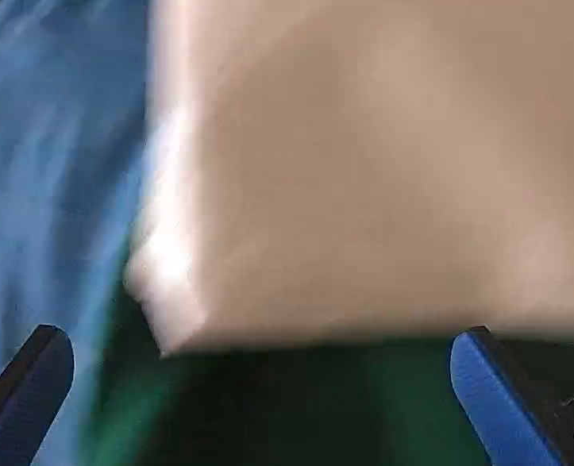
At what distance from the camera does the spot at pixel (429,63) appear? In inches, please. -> Roughly 7.3 in from the viewpoint.
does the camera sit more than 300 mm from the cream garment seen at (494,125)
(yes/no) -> No
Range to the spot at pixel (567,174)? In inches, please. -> Maybe 6.7 in.
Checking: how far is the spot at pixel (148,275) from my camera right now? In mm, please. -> 214 mm from the camera.
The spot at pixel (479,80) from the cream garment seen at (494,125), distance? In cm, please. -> Roughly 2.0 cm in a straight line.
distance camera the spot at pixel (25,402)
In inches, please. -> The depth is 3.3 in.
